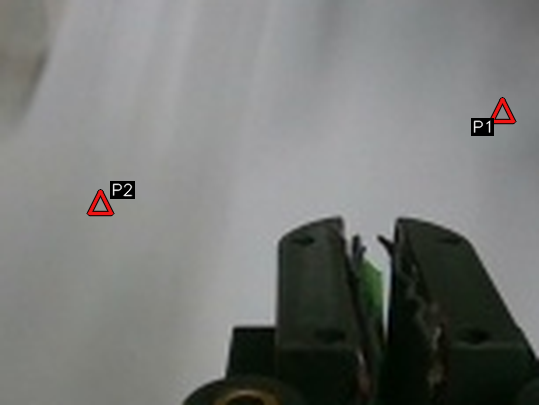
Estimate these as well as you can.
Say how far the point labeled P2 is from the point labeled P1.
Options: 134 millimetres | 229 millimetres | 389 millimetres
134 millimetres
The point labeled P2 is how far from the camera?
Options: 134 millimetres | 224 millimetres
224 millimetres
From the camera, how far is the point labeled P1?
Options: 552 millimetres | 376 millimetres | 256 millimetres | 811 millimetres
256 millimetres
